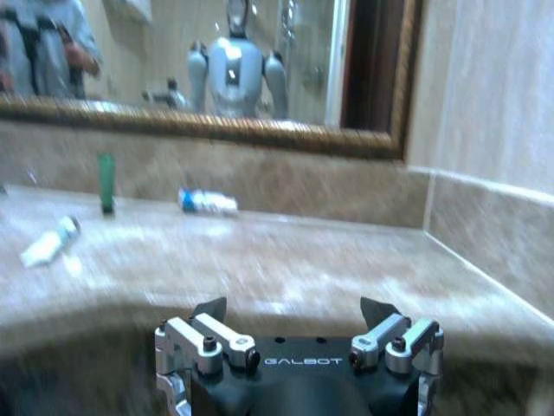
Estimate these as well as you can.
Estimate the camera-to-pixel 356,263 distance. 50.5 cm
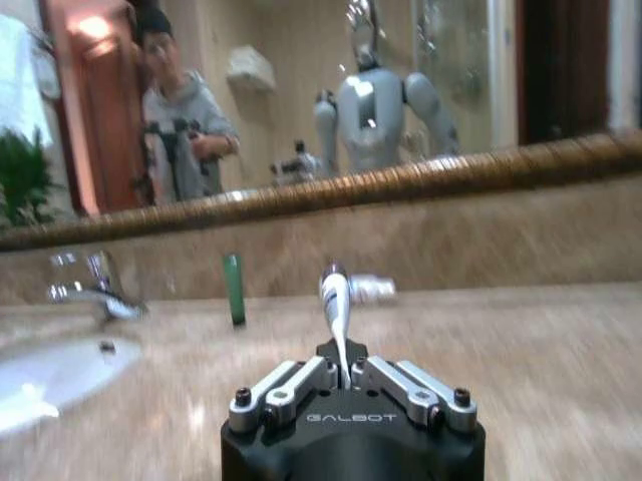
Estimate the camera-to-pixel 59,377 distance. 51.9 cm
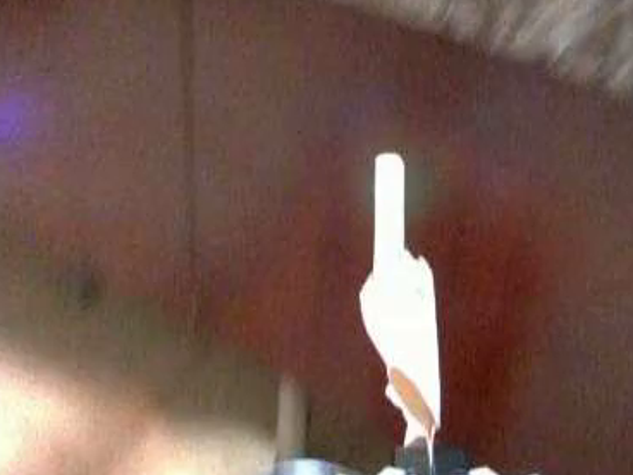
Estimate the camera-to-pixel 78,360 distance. 90.7 cm
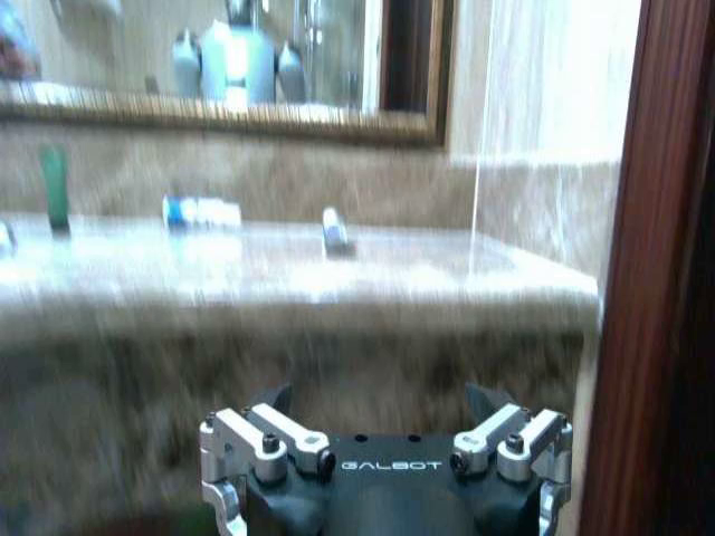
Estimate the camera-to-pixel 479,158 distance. 77.4 cm
